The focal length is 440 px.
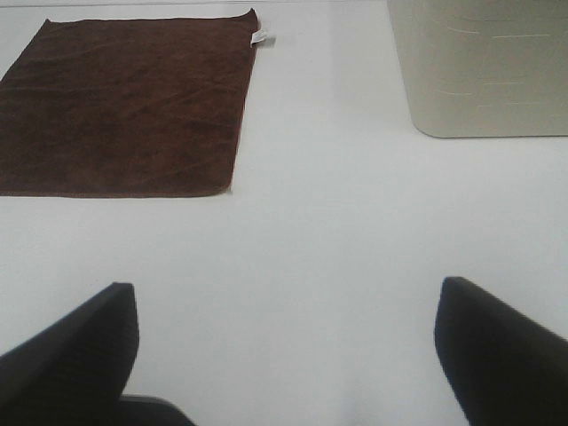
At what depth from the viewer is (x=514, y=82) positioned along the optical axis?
0.397 metres

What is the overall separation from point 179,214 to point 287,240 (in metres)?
0.111

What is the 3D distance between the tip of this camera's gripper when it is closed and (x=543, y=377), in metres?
0.062

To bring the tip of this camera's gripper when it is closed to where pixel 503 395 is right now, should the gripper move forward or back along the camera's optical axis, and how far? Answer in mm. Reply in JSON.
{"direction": "back", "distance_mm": 31}

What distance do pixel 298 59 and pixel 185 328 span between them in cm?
36.4

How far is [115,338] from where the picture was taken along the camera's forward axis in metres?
0.105

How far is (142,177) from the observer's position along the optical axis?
18.01 inches

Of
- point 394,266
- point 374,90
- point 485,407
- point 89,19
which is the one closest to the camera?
point 485,407

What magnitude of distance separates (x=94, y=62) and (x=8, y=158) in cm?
16.9

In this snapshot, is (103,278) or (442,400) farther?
(103,278)

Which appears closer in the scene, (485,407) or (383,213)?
(485,407)

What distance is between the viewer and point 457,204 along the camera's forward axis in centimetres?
41.7

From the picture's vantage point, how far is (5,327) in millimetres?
369

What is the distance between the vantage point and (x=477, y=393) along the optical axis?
0.100m

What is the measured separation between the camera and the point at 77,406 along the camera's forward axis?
0.291ft

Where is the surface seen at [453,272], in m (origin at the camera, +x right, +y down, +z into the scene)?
(0.142, 0.062, 0.375)

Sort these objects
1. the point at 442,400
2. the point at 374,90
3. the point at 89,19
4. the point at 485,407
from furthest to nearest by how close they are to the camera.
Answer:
the point at 89,19
the point at 374,90
the point at 442,400
the point at 485,407

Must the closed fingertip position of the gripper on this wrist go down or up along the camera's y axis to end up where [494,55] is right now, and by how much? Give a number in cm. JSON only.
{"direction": "up", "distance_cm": 15.1}

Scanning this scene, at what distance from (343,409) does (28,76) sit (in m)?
0.529

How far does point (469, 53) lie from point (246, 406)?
33.2cm

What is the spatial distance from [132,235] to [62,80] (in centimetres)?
25.9

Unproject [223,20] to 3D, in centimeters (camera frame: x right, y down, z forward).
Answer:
(-8.5, -24.7, 62.2)

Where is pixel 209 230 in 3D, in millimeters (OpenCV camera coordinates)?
(-70, 31, 418)

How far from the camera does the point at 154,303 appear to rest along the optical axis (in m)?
0.375

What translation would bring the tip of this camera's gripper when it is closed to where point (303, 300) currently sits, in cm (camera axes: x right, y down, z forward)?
(1.5, 5.4, 24.8)

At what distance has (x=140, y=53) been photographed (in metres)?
0.580

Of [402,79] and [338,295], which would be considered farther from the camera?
[402,79]
